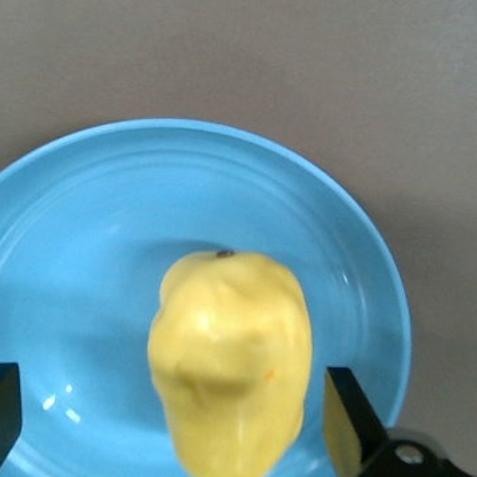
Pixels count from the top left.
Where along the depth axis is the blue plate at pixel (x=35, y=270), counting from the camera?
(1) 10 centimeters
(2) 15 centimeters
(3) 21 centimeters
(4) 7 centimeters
(3)
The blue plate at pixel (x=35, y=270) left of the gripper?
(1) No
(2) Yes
(2)
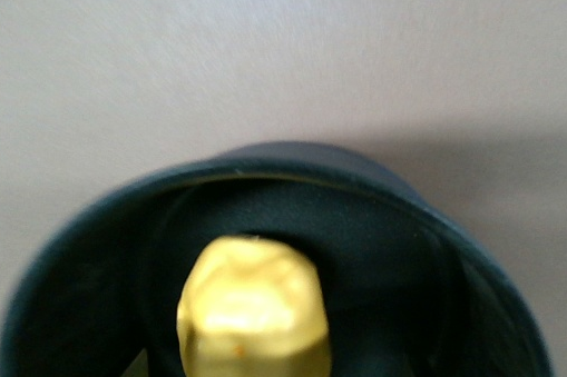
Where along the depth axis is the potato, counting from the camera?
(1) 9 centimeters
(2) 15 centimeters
(2)
